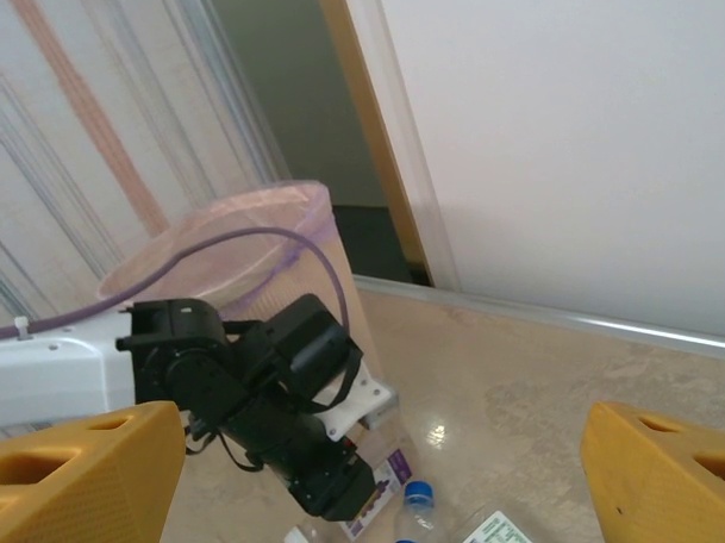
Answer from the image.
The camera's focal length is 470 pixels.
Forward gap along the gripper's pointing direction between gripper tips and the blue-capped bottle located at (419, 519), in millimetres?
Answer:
225 millimetres
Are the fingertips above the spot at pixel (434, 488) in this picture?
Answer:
yes
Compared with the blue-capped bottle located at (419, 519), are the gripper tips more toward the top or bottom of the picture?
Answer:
top
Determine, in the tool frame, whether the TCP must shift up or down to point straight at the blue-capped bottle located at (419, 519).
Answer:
down
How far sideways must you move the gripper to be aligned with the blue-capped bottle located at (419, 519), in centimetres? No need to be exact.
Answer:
right: 4 centimetres
